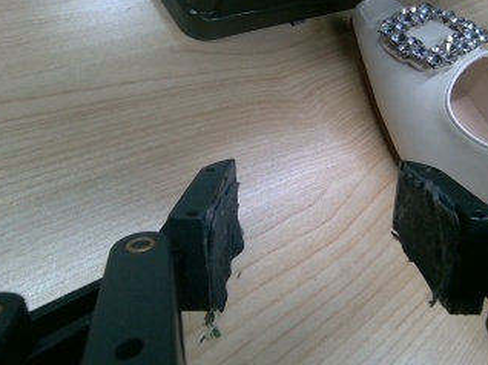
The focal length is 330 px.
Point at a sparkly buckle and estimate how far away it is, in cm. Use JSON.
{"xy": [436, 57], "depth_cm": 15.9}
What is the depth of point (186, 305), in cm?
7.6
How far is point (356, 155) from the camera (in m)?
0.17
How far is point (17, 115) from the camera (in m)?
0.12
